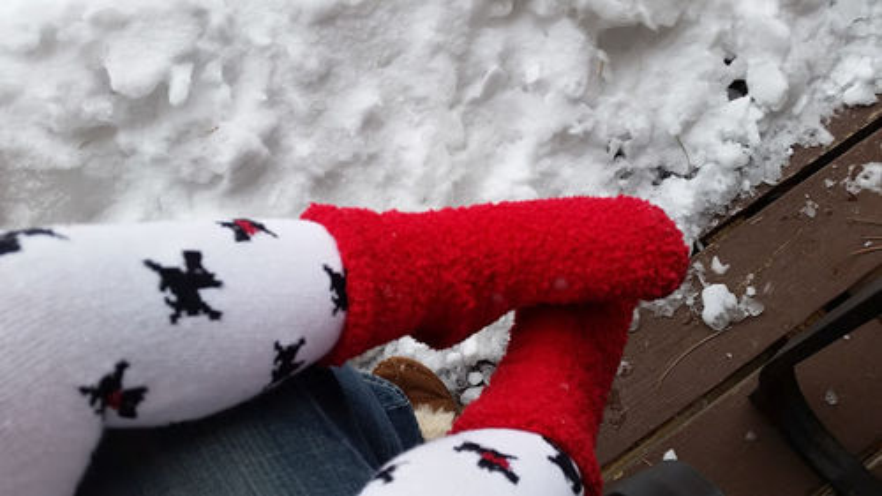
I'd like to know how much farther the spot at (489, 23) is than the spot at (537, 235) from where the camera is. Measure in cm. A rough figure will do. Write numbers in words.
seventeen centimetres
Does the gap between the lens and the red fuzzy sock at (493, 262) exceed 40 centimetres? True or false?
true
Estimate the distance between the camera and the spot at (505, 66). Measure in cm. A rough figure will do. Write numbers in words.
ninety-one centimetres
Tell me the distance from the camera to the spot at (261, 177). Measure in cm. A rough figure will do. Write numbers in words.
eighty-seven centimetres
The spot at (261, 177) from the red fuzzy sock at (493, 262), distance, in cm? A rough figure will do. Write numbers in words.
twenty-one centimetres
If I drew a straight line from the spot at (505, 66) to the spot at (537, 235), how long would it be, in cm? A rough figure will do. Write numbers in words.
twenty centimetres
